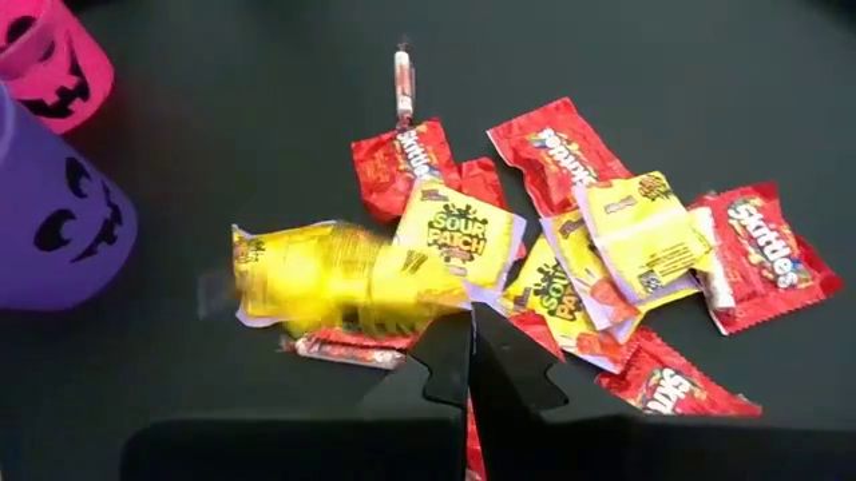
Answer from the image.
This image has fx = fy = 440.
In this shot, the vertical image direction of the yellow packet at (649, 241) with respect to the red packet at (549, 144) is down.
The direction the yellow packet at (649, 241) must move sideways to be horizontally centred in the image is left.
